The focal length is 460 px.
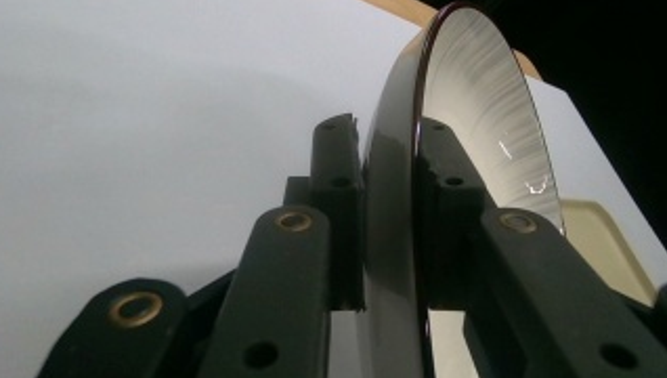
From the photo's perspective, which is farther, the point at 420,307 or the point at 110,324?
the point at 420,307

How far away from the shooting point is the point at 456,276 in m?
0.09

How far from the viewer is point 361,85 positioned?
359mm

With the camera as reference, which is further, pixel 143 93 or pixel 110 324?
pixel 143 93

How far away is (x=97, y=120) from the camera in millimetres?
205

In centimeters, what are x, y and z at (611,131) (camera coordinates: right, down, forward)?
(82.9, -17.2, 131.6)

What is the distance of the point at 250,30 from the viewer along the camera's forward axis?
306mm

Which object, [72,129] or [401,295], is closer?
[401,295]

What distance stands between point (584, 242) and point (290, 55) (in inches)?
14.16

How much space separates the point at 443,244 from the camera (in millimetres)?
86

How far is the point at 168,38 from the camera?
0.841ft

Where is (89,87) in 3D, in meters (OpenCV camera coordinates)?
(-0.112, -0.047, 0.210)

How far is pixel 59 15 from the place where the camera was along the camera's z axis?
0.720ft

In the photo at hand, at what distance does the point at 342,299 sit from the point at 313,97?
0.24 meters

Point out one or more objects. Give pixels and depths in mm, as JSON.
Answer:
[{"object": "plate", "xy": [475, 91], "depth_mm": 196}]

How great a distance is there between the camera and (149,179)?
20.8 cm

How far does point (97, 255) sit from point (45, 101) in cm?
7.2

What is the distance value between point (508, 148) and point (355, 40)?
0.22 meters
